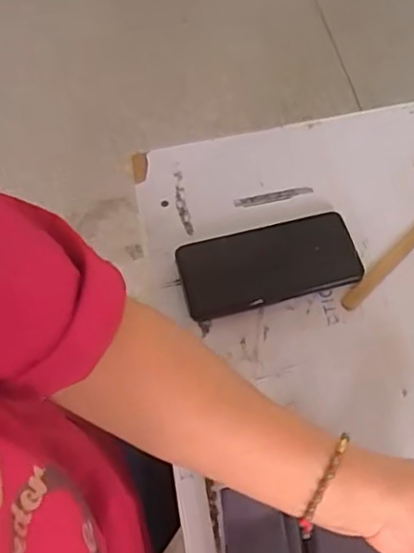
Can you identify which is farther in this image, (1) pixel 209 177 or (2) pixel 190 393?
(1) pixel 209 177

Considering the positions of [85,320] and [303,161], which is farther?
[303,161]

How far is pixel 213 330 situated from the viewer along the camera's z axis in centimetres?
54.5

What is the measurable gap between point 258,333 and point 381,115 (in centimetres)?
28.7

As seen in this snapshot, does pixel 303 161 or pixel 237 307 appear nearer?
pixel 237 307

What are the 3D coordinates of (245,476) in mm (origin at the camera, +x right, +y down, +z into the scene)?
(25, 123, 374)

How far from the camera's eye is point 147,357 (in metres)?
0.385

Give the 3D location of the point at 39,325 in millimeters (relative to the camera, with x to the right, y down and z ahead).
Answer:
(-81, 24, 308)

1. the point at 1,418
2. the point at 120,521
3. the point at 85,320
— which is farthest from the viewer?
the point at 120,521

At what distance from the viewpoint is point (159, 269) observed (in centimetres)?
59.6

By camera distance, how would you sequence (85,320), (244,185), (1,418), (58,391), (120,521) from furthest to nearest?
1. (244,185)
2. (120,521)
3. (58,391)
4. (85,320)
5. (1,418)

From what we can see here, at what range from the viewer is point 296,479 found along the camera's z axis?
36.3 centimetres

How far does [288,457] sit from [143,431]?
0.093 meters

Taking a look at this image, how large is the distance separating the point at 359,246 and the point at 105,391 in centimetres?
29.9

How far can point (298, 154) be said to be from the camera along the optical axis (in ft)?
2.053

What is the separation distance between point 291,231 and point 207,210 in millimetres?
93

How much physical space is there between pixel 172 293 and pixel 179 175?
0.447 ft

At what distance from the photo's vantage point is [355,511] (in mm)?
354

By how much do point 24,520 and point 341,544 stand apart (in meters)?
0.217

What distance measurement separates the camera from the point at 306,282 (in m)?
0.544

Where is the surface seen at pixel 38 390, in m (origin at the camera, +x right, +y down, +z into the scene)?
(-0.096, 0.066, 0.364)

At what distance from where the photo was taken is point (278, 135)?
2.121 ft

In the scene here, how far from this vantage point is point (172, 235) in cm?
60.5
